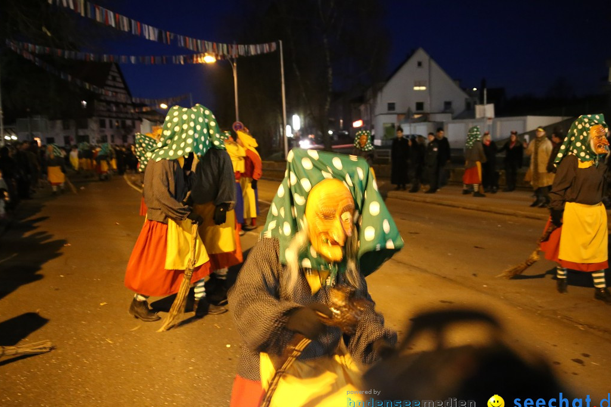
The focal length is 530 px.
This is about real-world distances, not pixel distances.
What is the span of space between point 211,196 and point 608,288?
4880mm

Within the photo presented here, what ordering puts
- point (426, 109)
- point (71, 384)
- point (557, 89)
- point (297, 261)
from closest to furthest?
point (297, 261), point (71, 384), point (426, 109), point (557, 89)

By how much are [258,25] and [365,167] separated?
38.5 m

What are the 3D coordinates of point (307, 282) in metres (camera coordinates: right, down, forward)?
(0.01, 0.33, 2.21)

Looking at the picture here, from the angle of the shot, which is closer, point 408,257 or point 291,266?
point 291,266

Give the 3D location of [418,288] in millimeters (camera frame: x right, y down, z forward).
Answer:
(1379, 1038, 6485)

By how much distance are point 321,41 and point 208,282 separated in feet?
98.0

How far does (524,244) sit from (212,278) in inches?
220

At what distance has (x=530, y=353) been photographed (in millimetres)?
4506

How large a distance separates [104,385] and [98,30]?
1359 centimetres

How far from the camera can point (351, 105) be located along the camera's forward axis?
2975 inches

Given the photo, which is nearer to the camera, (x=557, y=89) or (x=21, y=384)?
(x=21, y=384)

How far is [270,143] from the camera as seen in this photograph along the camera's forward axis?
50663mm

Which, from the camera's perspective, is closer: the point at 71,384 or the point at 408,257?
the point at 71,384

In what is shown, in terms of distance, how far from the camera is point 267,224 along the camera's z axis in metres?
2.25

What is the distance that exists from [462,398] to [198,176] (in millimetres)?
3262

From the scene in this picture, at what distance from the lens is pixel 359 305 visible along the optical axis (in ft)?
6.82

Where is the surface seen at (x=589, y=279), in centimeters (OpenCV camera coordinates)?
(361, 97, 678)

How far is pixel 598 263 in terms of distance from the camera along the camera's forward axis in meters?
5.74

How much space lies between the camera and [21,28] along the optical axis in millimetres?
13414

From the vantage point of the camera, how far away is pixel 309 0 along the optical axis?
108 feet

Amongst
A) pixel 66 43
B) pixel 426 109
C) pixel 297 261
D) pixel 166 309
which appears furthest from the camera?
pixel 426 109

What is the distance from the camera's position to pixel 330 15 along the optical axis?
32537mm
